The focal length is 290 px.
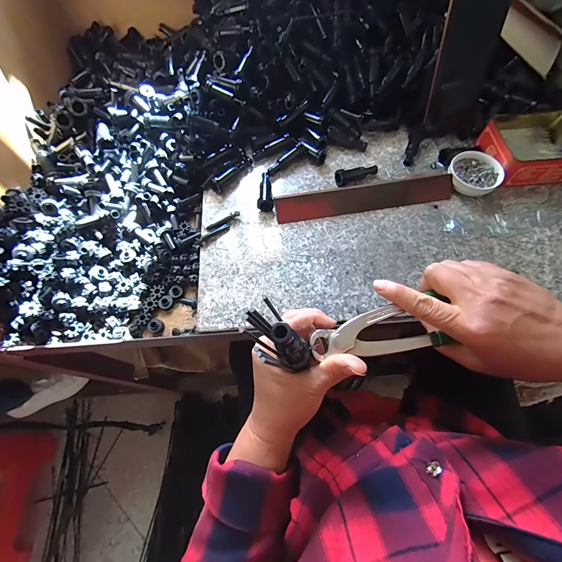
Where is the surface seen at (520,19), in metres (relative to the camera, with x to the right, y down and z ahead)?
(0.380, -0.417, 0.455)

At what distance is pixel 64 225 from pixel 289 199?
30.1 centimetres

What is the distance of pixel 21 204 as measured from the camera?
1.224 ft

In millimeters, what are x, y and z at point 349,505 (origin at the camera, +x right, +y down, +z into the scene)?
(53, 173, 222)

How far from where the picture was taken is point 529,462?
0.204m

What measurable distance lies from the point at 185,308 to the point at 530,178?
54.0cm

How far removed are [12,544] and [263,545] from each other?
1162 mm

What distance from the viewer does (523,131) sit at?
1.551ft

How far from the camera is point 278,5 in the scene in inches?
19.08

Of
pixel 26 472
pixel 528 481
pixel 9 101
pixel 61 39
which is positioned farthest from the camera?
pixel 26 472

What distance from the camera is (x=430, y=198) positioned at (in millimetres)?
430

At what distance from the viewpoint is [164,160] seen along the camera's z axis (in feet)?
1.430

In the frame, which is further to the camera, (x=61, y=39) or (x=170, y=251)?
(x=61, y=39)

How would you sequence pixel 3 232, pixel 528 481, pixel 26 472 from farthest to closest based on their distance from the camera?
pixel 26 472, pixel 3 232, pixel 528 481

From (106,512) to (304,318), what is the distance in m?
1.177

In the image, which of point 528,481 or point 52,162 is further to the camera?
point 52,162

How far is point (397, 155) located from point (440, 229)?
15.0 cm

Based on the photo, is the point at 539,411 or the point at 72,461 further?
the point at 72,461

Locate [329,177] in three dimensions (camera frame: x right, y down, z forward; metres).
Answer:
(0.077, -0.165, 0.458)

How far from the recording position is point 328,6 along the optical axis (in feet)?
1.565

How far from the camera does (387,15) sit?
458 millimetres

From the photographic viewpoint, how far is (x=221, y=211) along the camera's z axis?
43.1 cm

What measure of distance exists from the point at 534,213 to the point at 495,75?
23.3 cm
